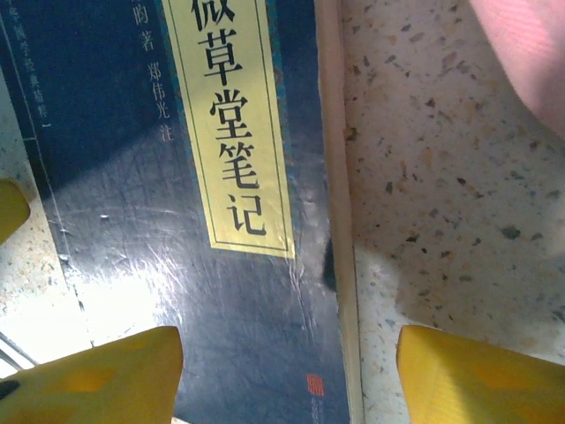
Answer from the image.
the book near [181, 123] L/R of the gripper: Left.
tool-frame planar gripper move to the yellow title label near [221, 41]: Left by 1.7 centimetres, then up by 7.3 centimetres.
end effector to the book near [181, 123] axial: 3.4 centimetres.
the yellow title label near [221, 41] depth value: 8.7 centimetres.
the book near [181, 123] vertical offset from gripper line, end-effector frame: Up by 5.2 centimetres.
